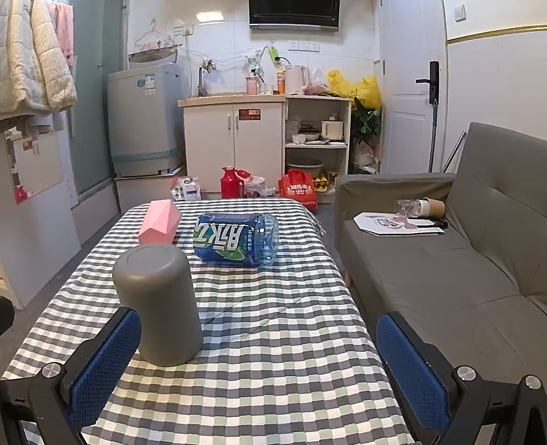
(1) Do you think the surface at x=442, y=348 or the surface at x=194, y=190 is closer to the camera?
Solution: the surface at x=442, y=348
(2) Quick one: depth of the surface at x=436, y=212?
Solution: 3.5 ft
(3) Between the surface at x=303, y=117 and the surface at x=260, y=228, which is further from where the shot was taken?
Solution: the surface at x=303, y=117
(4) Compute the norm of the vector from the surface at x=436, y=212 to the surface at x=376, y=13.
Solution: 6.3 ft
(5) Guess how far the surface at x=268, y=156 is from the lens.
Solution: 6.5 ft
